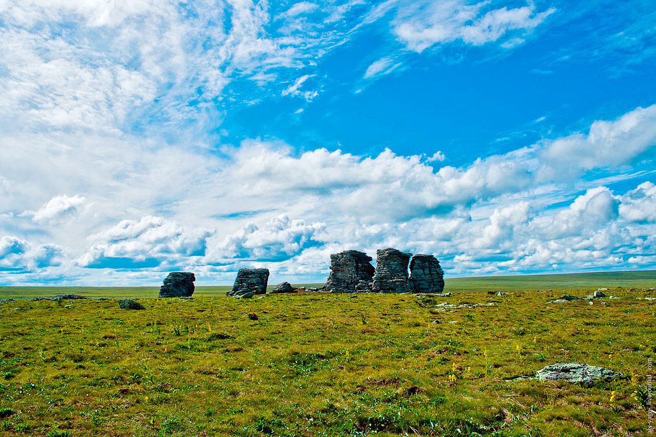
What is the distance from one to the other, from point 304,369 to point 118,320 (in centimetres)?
3073

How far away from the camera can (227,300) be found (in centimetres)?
6438

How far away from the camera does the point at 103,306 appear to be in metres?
55.2

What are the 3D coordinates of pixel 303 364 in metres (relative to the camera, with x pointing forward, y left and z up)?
(25.41, 1.96, -11.67)

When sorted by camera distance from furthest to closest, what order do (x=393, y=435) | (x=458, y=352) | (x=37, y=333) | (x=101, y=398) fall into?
(x=37, y=333)
(x=458, y=352)
(x=101, y=398)
(x=393, y=435)

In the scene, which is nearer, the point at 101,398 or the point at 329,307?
the point at 101,398

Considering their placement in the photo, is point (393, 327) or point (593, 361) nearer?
point (593, 361)

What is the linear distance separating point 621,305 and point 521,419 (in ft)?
135

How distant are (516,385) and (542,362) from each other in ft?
17.8

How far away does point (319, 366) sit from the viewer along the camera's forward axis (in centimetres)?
2462

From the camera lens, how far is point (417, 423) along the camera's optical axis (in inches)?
597

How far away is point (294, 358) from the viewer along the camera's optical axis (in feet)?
86.7

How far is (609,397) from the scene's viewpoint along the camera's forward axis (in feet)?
52.4

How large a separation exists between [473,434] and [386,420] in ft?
13.0

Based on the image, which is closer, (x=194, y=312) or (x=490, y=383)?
(x=490, y=383)

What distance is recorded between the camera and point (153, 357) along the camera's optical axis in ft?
85.1

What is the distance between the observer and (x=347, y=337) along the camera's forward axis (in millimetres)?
32438

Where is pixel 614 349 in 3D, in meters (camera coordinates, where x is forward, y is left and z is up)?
(23.83, -21.49, -9.85)

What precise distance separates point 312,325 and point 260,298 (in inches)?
1284

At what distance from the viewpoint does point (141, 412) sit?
17.0 meters

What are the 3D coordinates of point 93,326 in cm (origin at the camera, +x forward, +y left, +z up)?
(3738, 2755, -1264)

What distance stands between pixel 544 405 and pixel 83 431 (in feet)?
71.9

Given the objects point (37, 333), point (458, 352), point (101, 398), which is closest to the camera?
point (101, 398)
